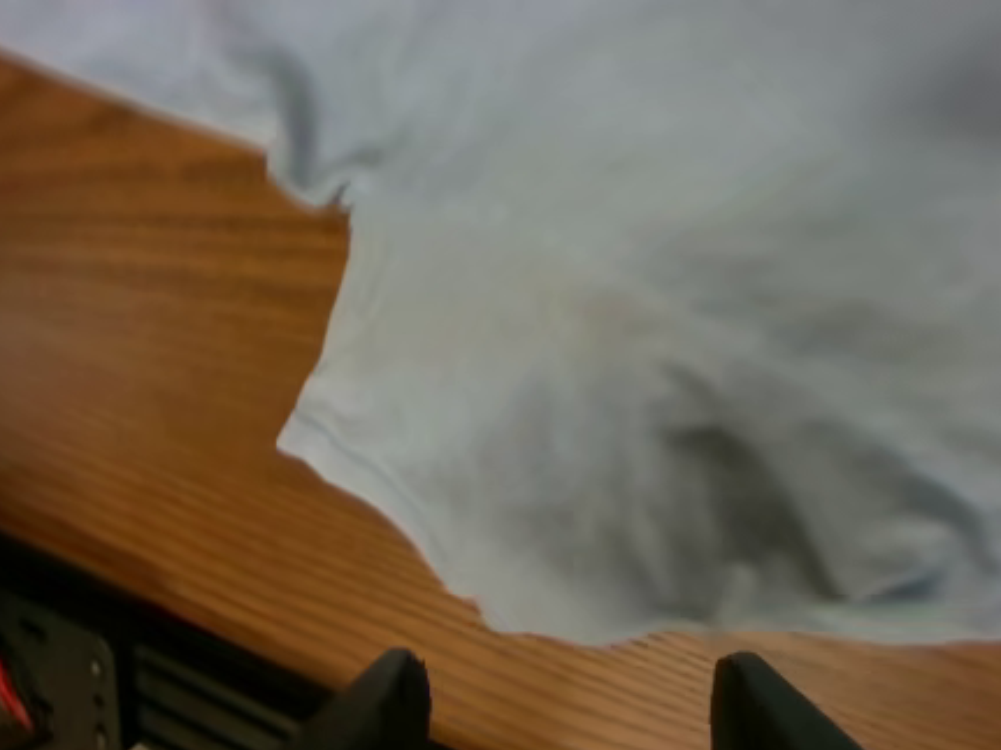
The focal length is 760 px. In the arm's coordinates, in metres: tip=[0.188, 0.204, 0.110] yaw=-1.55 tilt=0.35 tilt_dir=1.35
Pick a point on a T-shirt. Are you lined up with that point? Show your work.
T-shirt: pixel (823, 333)
Spot straight below the gripper: (719, 400)
Offset right in the image ~ 0.024 m
Offset up in the image ~ 0.020 m
Image right, in the arm's axes = (cos(yaw), sin(yaw)) = (cos(-1.55), sin(-1.55)) = (0.021, -1.000)
Image up, in the arm's axes = (-sin(yaw), cos(yaw)) = (1.000, 0.021)
Move = offset right * image right + offset up * image up = 0.024 * (0.021, -1.000) + 0.020 * (1.000, 0.021) = (0.021, -0.024) m
Goal = tip + move = (0.188, 0.204) + (0.021, -0.024) = (0.209, 0.180) m
Distance to move = sqrt(0.021**2 + (-0.024)**2) = 0.032 m
Lined up (within 0.02 m)? 0.032 >= 0.02, so no
